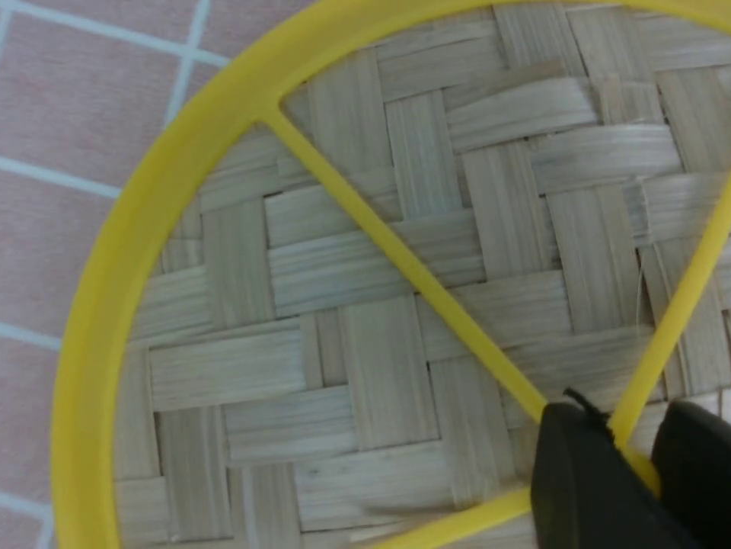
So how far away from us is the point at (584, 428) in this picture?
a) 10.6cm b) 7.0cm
a)

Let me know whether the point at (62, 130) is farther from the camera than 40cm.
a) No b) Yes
a)

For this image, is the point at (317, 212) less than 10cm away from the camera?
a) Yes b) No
b)

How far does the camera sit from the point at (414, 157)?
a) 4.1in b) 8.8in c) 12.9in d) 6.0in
d)

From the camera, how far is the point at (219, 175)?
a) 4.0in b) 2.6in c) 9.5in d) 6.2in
d)

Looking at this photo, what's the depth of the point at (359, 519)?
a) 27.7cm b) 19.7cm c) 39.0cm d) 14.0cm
d)

